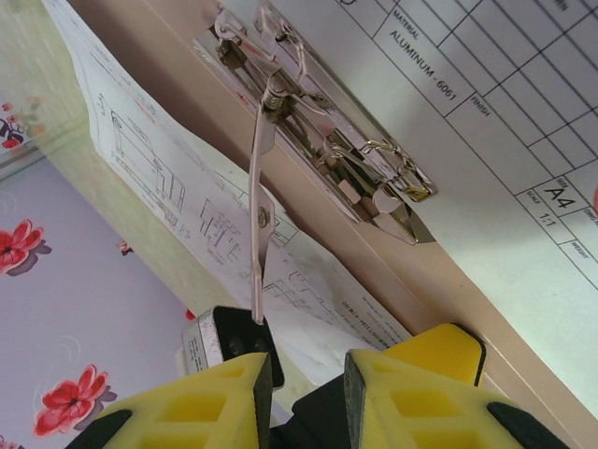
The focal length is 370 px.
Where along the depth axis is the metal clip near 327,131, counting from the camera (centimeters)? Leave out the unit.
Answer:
11.6
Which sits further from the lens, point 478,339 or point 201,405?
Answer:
point 478,339
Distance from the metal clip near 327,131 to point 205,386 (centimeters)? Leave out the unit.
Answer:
8.1
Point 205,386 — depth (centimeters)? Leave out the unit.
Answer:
7.1
